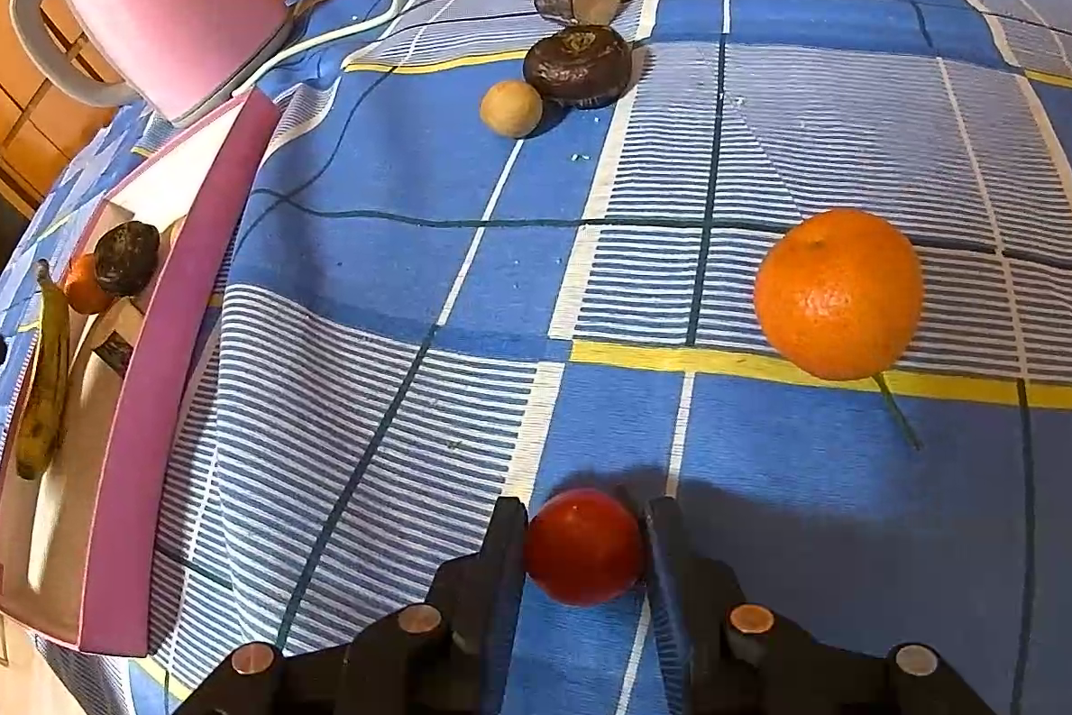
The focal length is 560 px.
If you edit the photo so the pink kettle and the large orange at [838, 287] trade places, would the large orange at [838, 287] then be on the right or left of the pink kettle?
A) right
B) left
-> B
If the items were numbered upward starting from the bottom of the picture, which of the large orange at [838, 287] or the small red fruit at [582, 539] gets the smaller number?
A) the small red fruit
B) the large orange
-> A
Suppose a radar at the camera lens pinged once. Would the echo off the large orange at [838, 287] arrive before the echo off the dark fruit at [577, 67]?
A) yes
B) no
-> A
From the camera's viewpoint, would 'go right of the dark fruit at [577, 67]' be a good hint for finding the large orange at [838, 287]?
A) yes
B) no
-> A
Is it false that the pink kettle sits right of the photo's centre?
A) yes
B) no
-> A
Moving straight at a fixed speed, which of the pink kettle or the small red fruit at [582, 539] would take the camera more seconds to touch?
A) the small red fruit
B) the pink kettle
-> B
